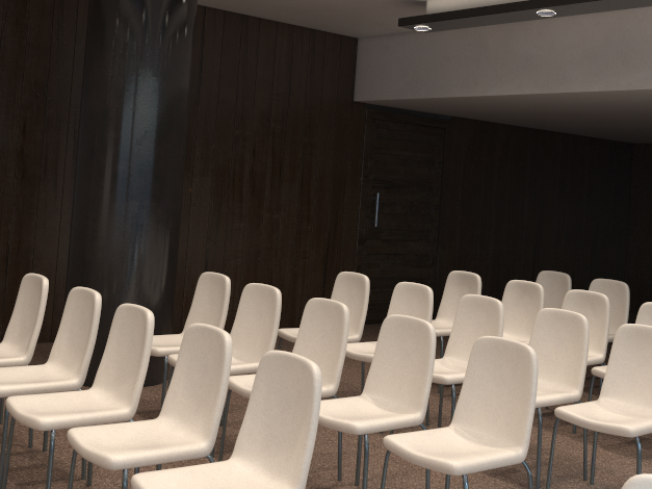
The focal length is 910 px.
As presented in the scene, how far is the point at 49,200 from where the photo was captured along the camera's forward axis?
308 inches

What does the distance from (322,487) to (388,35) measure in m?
5.85

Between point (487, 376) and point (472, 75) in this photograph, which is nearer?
point (487, 376)

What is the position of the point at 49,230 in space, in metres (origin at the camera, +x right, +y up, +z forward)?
(-2.38, 0.13, 7.86)

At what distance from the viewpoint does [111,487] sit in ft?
14.8

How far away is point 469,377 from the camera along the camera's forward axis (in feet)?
13.9

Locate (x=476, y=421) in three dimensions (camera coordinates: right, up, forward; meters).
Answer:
(0.67, -0.78, 4.17)

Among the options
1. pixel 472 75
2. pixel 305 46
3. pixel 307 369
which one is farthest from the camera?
pixel 305 46

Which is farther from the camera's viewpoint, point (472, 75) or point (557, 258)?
point (557, 258)

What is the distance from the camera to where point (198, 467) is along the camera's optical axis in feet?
11.1

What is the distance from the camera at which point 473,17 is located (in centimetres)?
703

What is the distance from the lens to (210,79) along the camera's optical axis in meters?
8.71

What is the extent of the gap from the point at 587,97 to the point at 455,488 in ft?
14.2

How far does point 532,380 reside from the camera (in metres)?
3.94

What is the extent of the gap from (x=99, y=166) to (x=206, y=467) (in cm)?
350

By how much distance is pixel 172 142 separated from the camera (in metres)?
6.54

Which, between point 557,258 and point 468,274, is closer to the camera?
point 468,274

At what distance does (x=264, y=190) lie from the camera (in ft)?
30.3

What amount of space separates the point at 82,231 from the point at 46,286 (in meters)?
1.47

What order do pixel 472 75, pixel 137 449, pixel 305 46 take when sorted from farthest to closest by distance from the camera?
pixel 305 46 > pixel 472 75 > pixel 137 449

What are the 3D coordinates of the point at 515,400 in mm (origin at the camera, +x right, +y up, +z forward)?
(821, -668, 4044)

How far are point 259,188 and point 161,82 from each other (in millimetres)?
2876

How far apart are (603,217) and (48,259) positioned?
817cm
